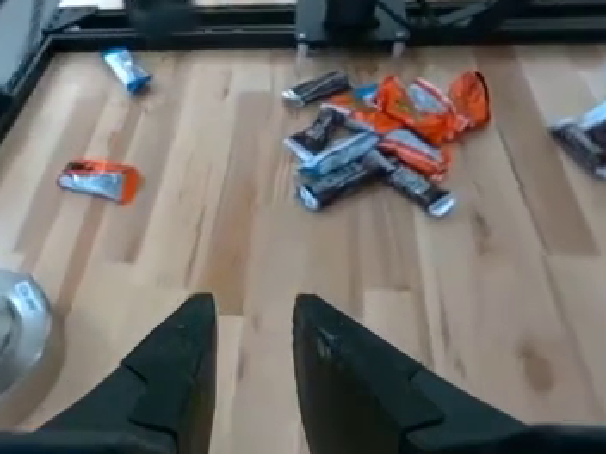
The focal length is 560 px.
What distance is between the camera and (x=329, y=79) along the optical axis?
1.968ft

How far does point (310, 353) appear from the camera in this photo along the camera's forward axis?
9.0 centimetres

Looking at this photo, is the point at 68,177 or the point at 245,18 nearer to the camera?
the point at 68,177

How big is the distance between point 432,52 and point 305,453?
48.1 cm

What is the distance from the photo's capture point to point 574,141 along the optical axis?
0.538m

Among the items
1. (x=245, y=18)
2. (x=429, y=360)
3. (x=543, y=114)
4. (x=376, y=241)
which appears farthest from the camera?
(x=245, y=18)

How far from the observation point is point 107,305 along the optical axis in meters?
0.415

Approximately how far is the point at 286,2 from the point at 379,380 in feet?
2.401

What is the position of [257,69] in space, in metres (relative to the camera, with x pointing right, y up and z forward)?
(-0.054, 0.180, 0.639)

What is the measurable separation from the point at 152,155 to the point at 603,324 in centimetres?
39.5

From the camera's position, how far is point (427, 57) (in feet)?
2.139

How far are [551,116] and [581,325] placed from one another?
0.243 m

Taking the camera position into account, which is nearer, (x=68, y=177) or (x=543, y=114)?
(x=68, y=177)

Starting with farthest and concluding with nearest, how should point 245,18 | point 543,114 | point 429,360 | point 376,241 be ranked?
point 245,18
point 543,114
point 376,241
point 429,360

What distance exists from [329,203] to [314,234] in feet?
0.124

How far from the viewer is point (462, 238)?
0.472 meters

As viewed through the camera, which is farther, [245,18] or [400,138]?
[245,18]

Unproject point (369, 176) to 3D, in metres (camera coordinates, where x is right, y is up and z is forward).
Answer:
(0.055, 0.044, 0.504)

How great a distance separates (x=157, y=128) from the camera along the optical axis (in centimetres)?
56.6

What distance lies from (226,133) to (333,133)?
0.347 ft

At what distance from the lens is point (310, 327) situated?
0.298ft

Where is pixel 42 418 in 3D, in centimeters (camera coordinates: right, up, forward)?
(-17.5, -13.0, 35.1)

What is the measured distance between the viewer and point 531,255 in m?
0.461
